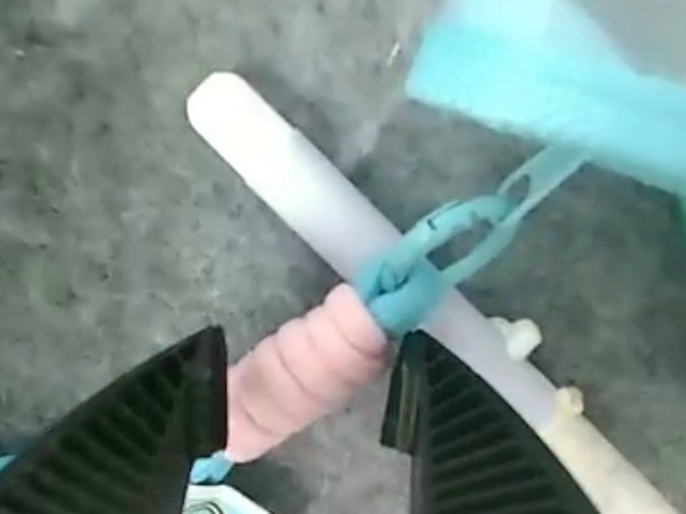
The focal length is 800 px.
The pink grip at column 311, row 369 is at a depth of 14cm.
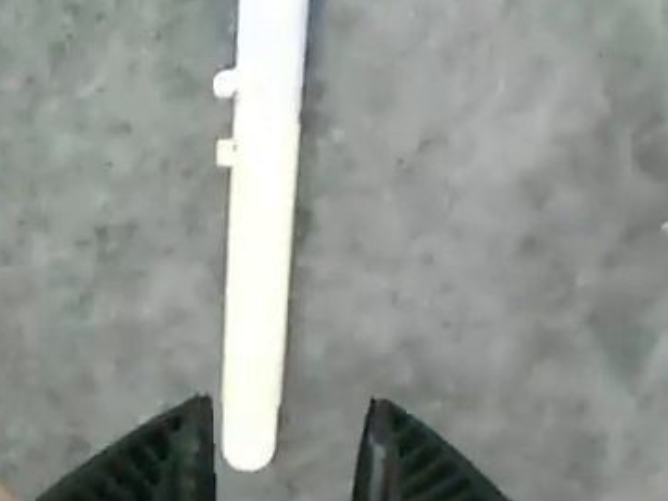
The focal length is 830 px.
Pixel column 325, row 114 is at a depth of 16cm.
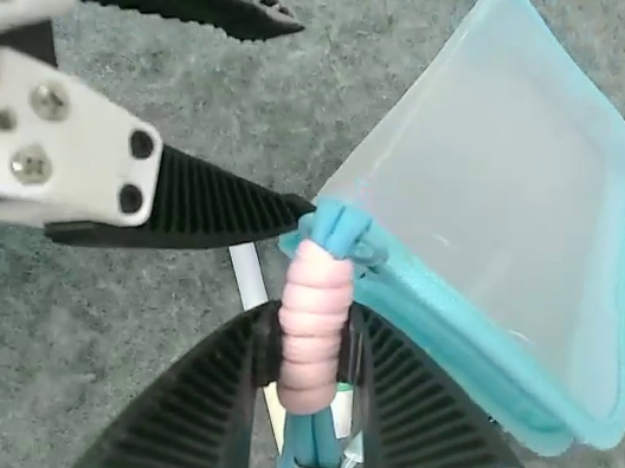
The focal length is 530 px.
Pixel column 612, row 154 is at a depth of 30cm.
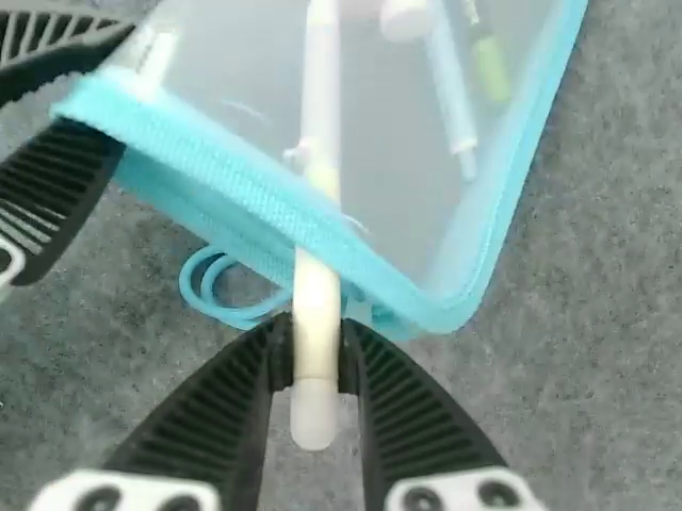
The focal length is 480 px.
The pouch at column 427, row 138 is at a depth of 23cm.
